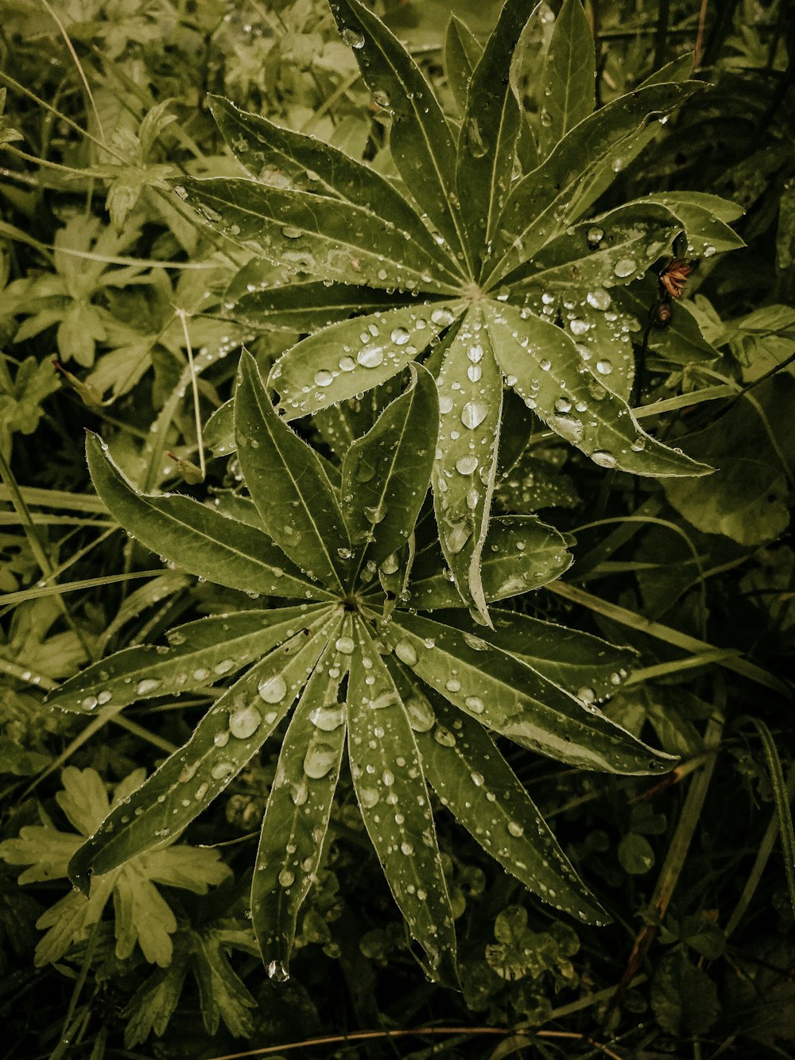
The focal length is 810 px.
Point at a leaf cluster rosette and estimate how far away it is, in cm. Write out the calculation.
Position in the image: (358, 671)
Endpoints: (95, 438), (587, 922)
Span in pixels = √((587 − 95)² + (922 − 438)²) = 690 px
Actual span ≈ 15.9 cm
Distance = focal length × actual span / span in pixels = 810 × 15.9 / 690 = 18.7 cm
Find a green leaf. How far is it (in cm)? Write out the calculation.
Position in the image: (399, 802)
Endpoints: (358, 624), (444, 974)
Span in pixels = √((444 − 358)² + (974 − 624)²) = 360 px
Actual span ≈ 8.0 cm
Distance = focal length × actual span / span in pixels = 810 × 8.0 / 360 = 18.0 cm
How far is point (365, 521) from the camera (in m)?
0.190
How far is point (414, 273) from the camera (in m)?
0.207
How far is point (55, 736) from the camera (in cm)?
25.2
